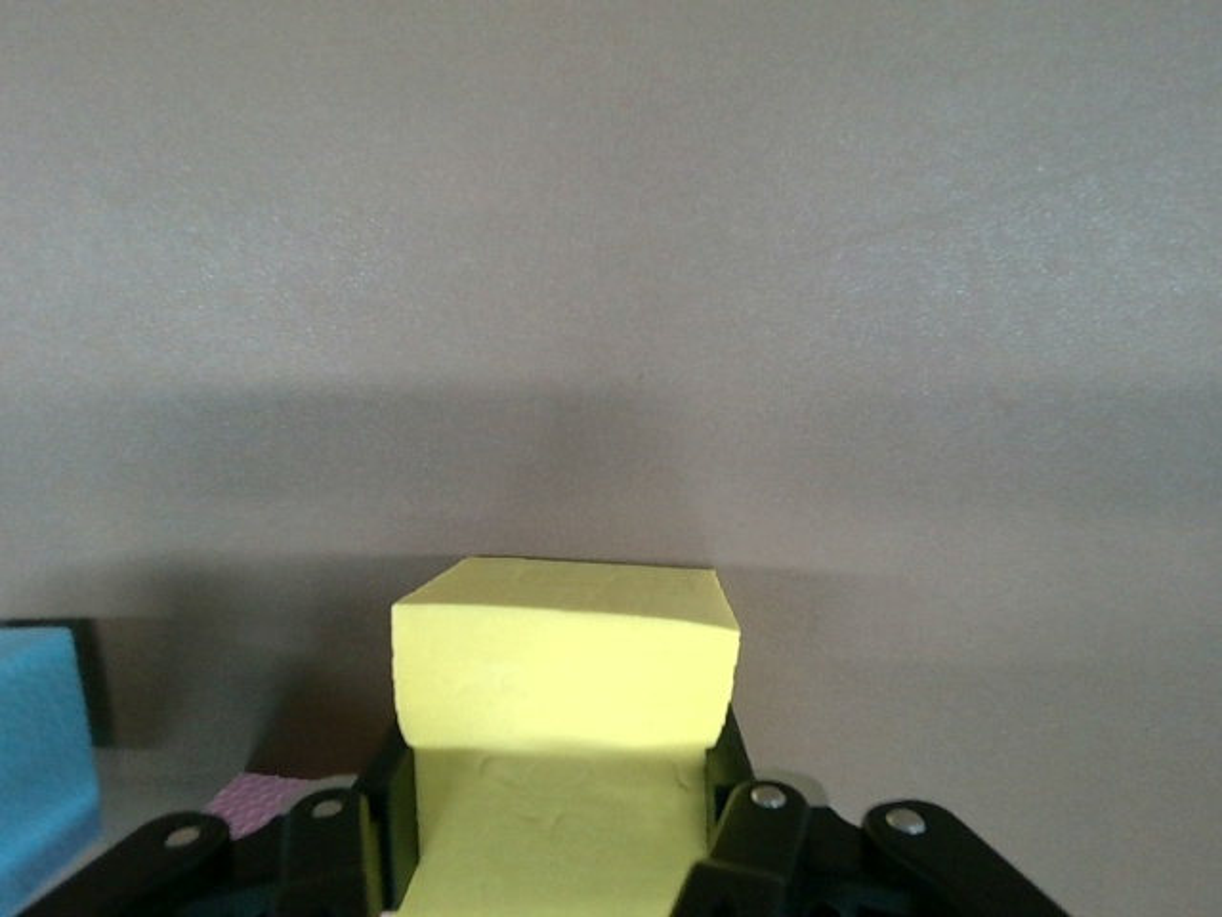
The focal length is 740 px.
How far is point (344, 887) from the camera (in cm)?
8.9
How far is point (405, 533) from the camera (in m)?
0.19
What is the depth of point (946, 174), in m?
0.17
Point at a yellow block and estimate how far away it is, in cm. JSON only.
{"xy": [562, 688], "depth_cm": 12.6}
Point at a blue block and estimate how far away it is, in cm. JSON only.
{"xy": [48, 778], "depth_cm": 18.5}
